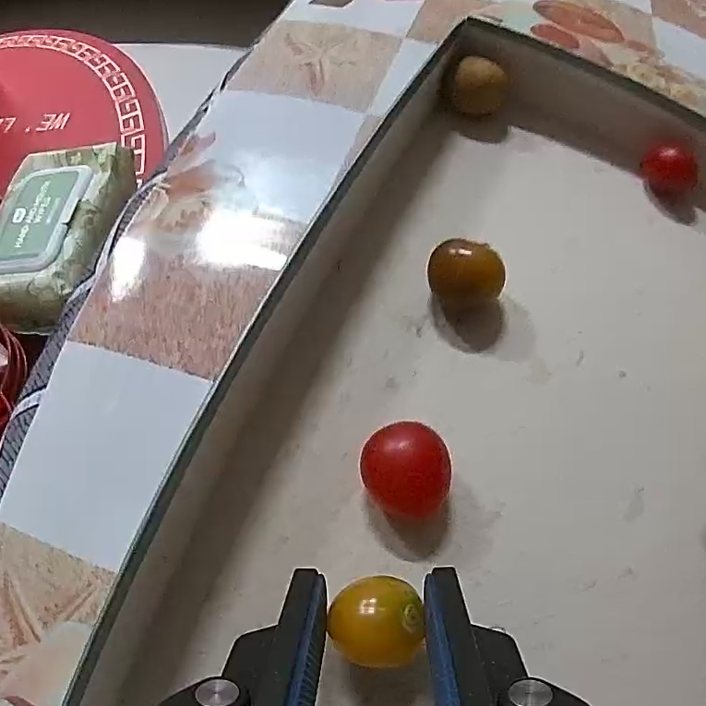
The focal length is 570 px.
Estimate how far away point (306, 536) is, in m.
0.146
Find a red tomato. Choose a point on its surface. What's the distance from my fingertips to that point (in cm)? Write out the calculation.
Where the fingertips would meet: at (374, 586), depth ≈ 13.1 cm
Red tomato: at (403, 460), depth ≈ 13.4 cm
Forward = object depth - fingertip depth = 13.4 - 13.1 = 0.3 cm
Right of the fingertips ≈ 0.7 cm
Down from the fingertips ≈ -3.0 cm
Total distance = sqrt(forward^2 + right^2 + down^2) = sqrt(0.3^2 + 0.7^2 + (-3.0)^2) = 3.1 cm
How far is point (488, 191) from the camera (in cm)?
18.7
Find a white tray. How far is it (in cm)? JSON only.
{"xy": [598, 531], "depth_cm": 15.0}
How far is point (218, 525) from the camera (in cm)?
14.5
